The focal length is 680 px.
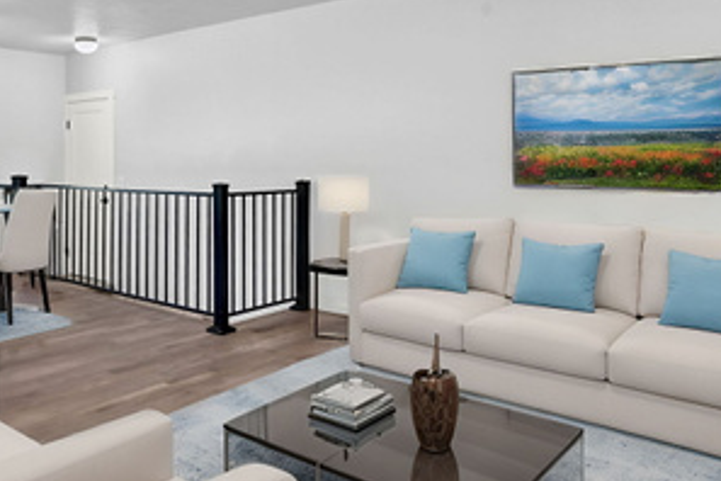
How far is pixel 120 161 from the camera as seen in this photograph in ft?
23.1

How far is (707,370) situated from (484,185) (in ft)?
6.26

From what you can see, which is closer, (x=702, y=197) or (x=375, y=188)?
(x=702, y=197)

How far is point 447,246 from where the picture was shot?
4459 millimetres

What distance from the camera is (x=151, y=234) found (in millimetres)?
6638

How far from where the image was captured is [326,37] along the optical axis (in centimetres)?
547

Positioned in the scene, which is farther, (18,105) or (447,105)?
(18,105)

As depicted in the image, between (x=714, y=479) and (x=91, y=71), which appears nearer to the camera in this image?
(x=714, y=479)

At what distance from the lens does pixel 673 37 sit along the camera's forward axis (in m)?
4.22

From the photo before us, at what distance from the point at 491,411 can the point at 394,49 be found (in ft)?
10.1

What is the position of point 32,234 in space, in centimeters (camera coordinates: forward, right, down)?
(480, -251, -4)

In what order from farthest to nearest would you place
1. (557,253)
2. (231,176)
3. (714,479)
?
(231,176), (557,253), (714,479)

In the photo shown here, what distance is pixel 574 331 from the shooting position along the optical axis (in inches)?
145

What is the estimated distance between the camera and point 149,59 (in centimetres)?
664

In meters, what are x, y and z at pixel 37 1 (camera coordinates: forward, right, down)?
(4.76, -2.52, -1.87)

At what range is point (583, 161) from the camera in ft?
14.9

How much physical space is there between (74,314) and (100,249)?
1.61 metres

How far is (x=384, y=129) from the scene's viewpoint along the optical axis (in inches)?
207

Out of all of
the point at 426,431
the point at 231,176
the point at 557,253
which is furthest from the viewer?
the point at 231,176

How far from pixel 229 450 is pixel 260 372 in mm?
1567

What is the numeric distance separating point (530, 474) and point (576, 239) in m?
2.15

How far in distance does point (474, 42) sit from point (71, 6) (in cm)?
312

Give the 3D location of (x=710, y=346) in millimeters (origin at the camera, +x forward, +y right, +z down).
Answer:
(3513, 1486, 438)
